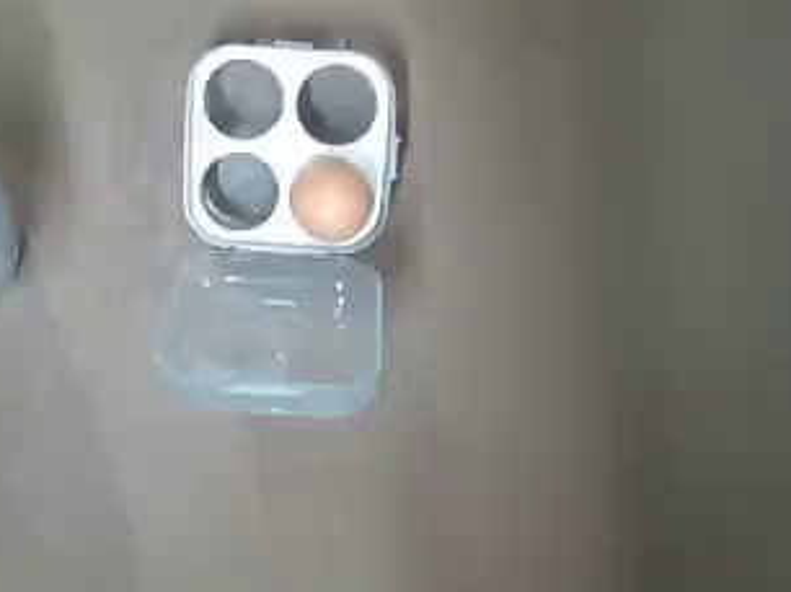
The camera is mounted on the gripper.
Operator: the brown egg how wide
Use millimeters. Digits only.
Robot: 41
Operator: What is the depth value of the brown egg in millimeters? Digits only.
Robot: 496
